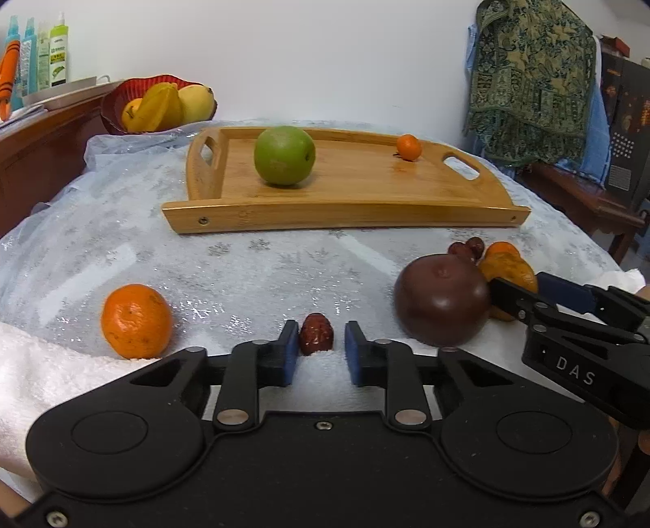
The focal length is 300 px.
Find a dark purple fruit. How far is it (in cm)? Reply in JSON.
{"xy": [442, 300], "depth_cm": 15.9}
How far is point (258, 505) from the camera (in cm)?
3.6
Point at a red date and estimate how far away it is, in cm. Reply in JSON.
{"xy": [316, 333], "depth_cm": 15.4}
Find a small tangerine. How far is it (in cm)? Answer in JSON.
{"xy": [408, 146], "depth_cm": 40.1}
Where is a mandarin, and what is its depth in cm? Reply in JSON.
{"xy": [135, 320], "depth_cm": 12.7}
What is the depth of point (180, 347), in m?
0.150
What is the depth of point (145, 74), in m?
0.540
